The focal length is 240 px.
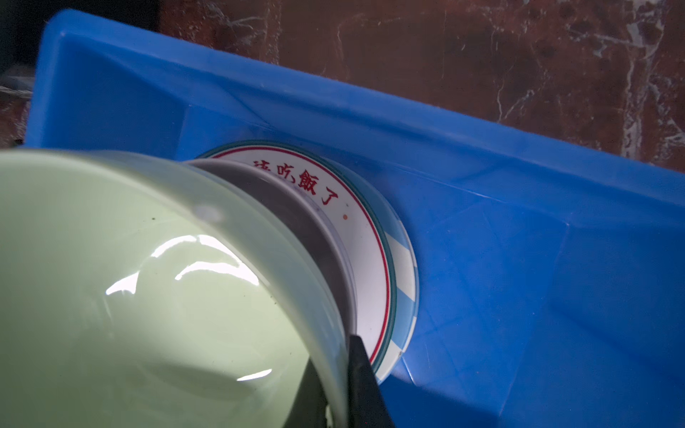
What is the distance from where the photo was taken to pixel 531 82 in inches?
7.41

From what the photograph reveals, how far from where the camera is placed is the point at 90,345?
0.375ft

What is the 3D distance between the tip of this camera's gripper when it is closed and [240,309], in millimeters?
58

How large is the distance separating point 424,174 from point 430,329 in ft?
0.388

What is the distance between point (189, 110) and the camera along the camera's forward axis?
0.739ft

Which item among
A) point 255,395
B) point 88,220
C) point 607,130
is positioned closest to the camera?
point 88,220

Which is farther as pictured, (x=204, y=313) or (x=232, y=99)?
(x=232, y=99)

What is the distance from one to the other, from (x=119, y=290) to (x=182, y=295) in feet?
0.090

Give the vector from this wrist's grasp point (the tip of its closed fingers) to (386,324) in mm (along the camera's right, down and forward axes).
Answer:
(35, 23, 71)

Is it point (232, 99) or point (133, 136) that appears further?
point (133, 136)

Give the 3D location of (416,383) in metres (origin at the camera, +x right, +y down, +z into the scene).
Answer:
(0.066, 0.135, 0.200)

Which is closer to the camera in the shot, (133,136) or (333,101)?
(333,101)

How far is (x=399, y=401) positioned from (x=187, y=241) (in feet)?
0.670

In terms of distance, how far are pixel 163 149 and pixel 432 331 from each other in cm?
27.4

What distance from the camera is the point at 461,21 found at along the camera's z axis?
0.195m

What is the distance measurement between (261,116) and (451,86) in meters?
0.153

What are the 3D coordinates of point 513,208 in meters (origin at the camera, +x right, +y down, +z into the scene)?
(0.137, -0.001, 0.186)

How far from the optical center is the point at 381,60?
0.205m

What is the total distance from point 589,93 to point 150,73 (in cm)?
31.7

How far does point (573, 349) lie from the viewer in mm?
152

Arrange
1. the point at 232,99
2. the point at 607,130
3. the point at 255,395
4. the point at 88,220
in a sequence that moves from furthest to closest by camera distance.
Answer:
1. the point at 607,130
2. the point at 232,99
3. the point at 255,395
4. the point at 88,220

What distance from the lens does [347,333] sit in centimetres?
12.4

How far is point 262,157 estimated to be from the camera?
179 millimetres

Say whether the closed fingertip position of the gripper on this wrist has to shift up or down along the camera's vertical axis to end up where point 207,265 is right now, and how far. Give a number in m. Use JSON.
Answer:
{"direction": "up", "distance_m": 0.024}

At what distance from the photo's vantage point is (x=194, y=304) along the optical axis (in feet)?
0.415

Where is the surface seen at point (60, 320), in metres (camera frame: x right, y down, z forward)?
(-0.121, 0.046, 0.106)

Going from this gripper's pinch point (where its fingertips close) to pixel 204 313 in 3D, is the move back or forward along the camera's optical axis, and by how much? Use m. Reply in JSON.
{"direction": "forward", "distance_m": 0.033}
